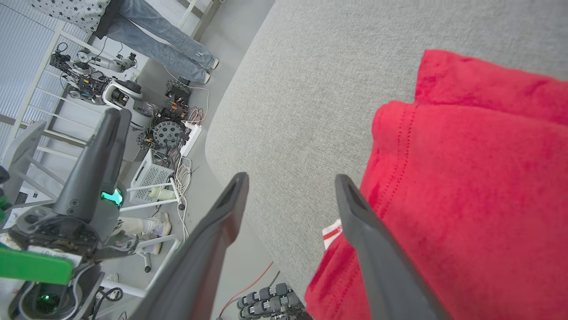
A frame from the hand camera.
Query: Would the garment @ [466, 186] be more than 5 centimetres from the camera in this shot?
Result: Yes.
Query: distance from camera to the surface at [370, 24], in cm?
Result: Roughly 20.8 centimetres.
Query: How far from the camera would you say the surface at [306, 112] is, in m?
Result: Roughly 0.238 metres.
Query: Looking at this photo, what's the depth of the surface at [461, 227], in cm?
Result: Roughly 11.6 centimetres.
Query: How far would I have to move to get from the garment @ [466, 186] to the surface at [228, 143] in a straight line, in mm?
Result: Roughly 303 millimetres.
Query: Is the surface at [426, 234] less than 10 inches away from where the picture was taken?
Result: Yes.
